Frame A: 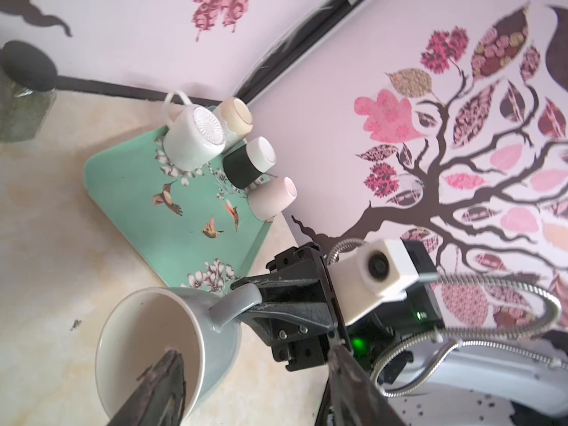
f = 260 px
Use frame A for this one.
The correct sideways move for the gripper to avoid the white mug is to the right.
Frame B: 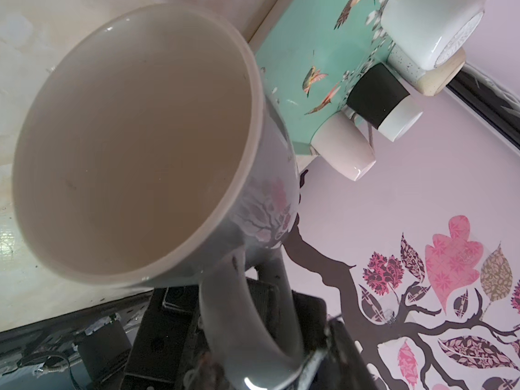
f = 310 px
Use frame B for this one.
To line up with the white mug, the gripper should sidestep right.
